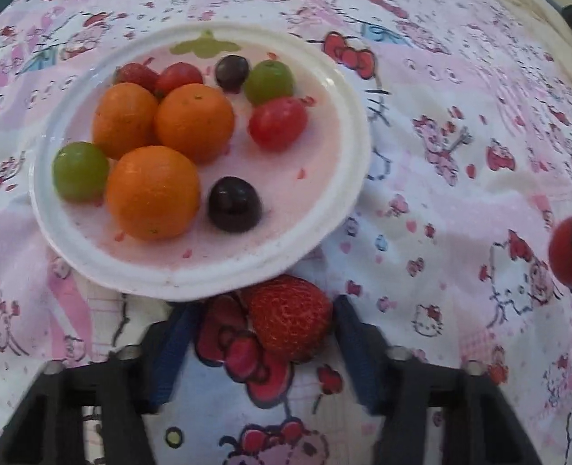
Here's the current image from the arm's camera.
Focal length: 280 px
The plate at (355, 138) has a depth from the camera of 5.4 in.
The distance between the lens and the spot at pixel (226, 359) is 4.2 in.
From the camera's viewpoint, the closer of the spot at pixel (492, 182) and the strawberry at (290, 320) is the strawberry at (290, 320).
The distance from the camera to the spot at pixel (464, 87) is 7.0 in.
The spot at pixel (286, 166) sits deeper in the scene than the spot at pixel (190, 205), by 1.4 in.
